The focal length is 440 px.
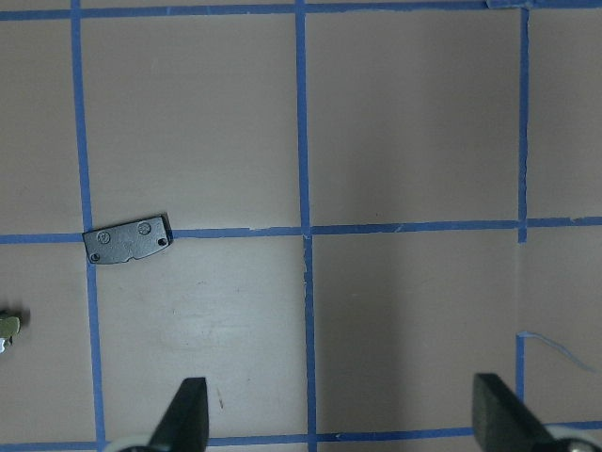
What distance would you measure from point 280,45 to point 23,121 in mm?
289

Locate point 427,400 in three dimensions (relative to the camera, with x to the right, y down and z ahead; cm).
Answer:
(14.3, 19.9, 50.2)

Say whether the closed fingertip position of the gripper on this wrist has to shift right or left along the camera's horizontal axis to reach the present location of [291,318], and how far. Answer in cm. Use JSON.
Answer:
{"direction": "left", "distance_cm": 2.6}

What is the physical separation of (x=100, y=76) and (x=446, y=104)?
1.235ft

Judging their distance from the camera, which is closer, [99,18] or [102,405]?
[99,18]

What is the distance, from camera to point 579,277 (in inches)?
19.53

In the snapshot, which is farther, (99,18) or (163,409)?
(163,409)

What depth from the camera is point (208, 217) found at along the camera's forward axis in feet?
1.58

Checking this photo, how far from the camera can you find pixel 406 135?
1.577ft

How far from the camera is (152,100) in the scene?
0.47m

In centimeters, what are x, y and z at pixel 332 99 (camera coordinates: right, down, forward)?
(3.2, -14.0, 47.6)

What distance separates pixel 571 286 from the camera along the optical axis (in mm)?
497

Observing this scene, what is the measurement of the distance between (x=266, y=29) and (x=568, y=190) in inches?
14.91

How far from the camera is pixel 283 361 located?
19.52 inches

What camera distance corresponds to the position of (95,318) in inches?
19.19

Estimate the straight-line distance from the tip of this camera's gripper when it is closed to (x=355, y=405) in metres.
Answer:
0.37

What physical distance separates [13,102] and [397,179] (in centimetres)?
42.5

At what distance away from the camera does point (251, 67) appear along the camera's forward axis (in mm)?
471

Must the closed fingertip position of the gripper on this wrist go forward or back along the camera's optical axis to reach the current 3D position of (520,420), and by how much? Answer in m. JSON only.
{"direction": "back", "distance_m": 0.046}

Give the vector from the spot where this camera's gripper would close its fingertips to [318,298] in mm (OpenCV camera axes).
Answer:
(4, 23, 331)

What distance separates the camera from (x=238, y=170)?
47.9cm

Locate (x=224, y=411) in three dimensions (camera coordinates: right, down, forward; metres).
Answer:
(-0.090, 0.210, 0.498)

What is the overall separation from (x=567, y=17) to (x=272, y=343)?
486 millimetres

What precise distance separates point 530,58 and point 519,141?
90mm
